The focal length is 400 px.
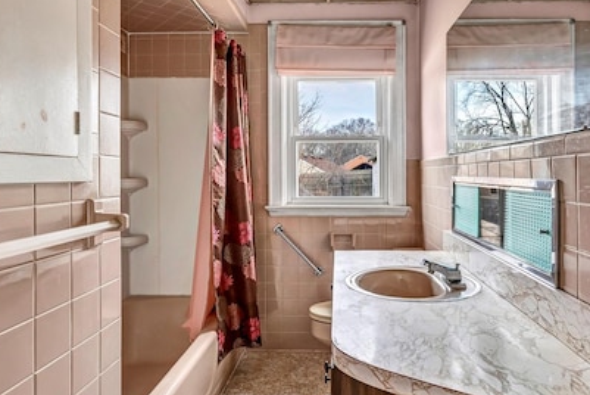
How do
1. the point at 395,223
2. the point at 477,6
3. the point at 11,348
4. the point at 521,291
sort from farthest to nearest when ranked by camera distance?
1. the point at 395,223
2. the point at 477,6
3. the point at 521,291
4. the point at 11,348

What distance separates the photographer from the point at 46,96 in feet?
2.84

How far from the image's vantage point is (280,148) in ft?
8.79

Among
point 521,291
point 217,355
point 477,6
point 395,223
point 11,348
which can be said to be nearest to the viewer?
point 11,348

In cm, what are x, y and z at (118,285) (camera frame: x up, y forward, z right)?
(-24, 118, -48)

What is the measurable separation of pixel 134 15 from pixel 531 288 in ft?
8.38

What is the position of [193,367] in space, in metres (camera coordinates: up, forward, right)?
(-0.74, 1.85, -0.43)

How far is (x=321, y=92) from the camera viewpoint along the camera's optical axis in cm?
268

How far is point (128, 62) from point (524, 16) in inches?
96.7

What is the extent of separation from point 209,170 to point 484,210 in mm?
1431

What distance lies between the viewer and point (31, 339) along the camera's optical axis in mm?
850

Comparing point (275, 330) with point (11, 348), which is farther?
point (275, 330)

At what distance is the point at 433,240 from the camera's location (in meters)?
2.26

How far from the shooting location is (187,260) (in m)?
2.78

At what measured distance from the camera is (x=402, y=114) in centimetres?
258

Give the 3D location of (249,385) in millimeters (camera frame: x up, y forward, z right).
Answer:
(-1037, 2326, -240)

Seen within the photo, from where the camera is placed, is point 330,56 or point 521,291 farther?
point 330,56

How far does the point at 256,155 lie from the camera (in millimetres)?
2702

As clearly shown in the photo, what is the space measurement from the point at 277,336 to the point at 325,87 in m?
1.68

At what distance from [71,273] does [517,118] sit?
128 cm

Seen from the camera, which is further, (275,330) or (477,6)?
(275,330)

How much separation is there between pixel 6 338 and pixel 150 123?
2.16 metres

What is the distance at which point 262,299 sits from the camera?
2.72 metres
